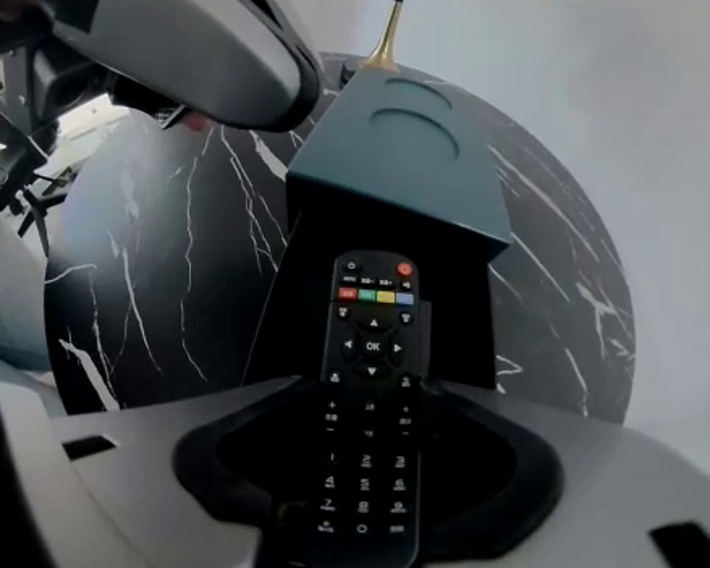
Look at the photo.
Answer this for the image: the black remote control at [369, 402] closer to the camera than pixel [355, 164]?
yes
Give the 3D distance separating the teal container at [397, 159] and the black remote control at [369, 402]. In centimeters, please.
The distance from the teal container at [397, 159] to the black remote control at [369, 402] is 14.7 centimetres.
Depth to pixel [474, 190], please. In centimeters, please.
From the lens, pixel [474, 190] is about 15.4 centimetres away.
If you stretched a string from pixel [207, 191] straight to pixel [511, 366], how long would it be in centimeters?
The segment joining pixel [207, 191] and pixel [511, 366] has a length of 30.6 centimetres.
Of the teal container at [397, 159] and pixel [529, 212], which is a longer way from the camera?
Of the pair the teal container at [397, 159] and pixel [529, 212], the one farther out is pixel [529, 212].
